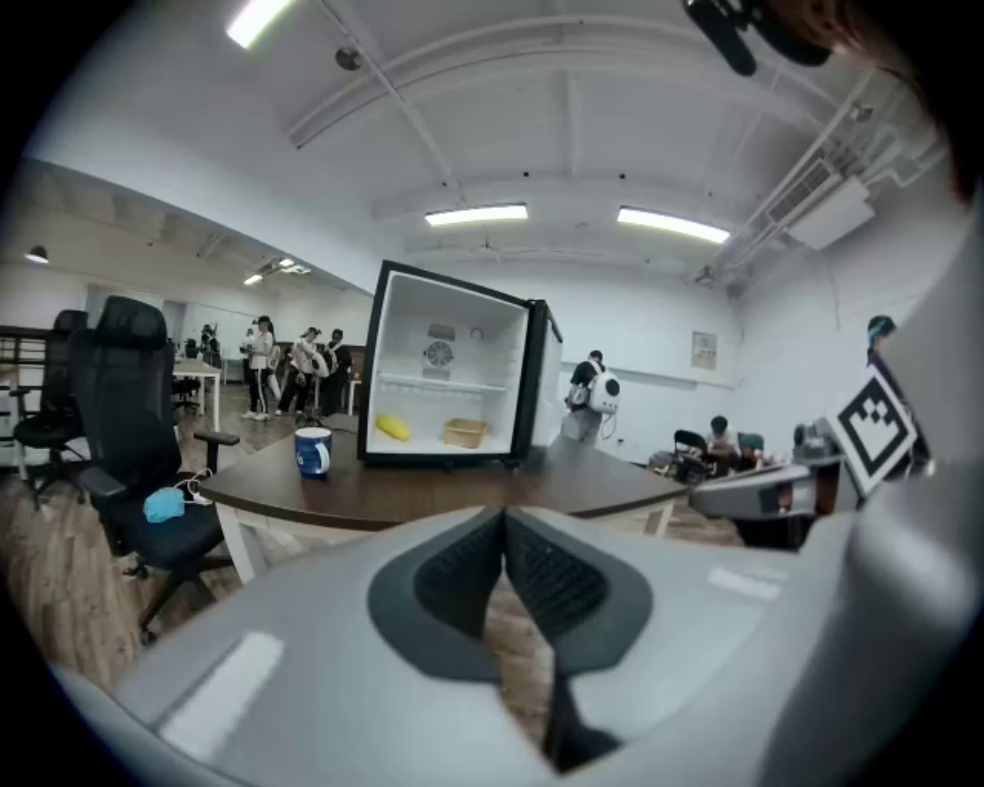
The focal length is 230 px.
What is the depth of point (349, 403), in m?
3.724
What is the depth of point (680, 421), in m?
3.138
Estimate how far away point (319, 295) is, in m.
3.754
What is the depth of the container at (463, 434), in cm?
63.4
